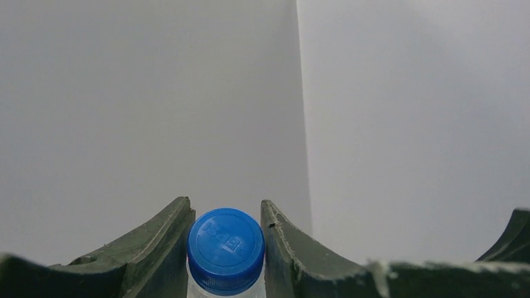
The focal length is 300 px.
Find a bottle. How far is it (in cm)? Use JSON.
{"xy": [226, 293], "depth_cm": 10.7}
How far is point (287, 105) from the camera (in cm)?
91.5
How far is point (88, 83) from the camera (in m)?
0.574
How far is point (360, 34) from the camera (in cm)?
77.7
